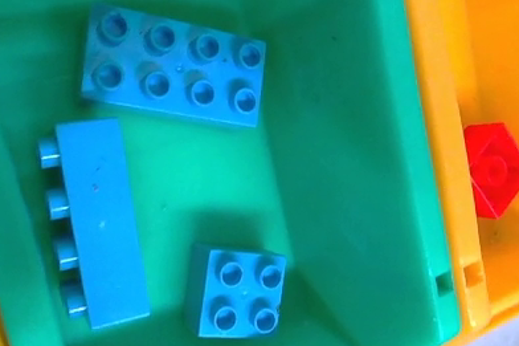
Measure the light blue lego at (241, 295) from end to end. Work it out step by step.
Real span ≈ 3.6 cm
Opposite edges: (187, 289), (280, 300)
Span in the image = √((280 - 187)² + (300 - 289)²) = 94 px
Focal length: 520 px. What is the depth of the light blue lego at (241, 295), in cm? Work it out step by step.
Distance from the camera = focal length × real span / span in the image = 520 × 3.6 / 94 = 19.9 cm
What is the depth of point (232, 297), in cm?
19.0
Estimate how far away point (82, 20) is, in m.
0.182
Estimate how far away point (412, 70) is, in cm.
14.6
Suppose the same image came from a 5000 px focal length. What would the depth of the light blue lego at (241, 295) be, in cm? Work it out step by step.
Distance from the camera = focal length × real span / span in the image = 5000 × 3.6 / 94 = 191.5 cm
